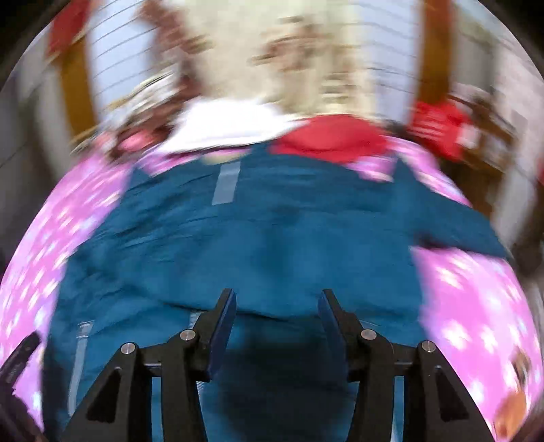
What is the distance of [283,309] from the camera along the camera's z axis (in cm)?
20.2

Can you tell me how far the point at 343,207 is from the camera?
1.041ft

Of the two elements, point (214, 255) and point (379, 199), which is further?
point (379, 199)

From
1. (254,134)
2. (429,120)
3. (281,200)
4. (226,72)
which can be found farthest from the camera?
(429,120)

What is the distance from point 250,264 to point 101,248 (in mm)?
259

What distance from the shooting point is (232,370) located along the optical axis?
0.16m

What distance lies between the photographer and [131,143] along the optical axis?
24.16 inches

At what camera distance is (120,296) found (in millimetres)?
205

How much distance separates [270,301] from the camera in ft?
0.69

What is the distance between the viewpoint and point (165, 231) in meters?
0.30

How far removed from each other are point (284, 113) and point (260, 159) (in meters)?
0.45

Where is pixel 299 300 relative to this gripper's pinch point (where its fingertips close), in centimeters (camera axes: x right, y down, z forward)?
(2.5, 2.4, 7.9)

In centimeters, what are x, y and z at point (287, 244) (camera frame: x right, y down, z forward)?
(1.8, 0.4, 27.1)

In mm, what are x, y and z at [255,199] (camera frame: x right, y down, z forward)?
(-32, -69, 345)

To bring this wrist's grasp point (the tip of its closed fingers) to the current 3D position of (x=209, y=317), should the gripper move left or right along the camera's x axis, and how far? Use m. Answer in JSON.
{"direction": "left", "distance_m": 0.031}

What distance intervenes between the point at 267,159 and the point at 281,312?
13.07 inches

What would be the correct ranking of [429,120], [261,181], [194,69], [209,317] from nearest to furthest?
[209,317], [261,181], [194,69], [429,120]

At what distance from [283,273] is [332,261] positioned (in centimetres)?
6.1

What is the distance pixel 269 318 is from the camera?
0.20 m

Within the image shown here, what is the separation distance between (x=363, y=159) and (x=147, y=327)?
0.59 metres

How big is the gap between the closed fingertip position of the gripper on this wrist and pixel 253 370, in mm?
87

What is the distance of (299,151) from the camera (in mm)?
482

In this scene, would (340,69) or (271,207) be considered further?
(340,69)

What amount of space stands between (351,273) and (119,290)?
0.959 feet

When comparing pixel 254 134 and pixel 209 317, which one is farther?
pixel 254 134

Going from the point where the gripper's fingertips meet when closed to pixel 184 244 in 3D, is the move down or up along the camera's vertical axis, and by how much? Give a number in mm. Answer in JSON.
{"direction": "up", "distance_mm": 32}

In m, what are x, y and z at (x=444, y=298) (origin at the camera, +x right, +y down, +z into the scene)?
(0.257, 0.086, 0.230)
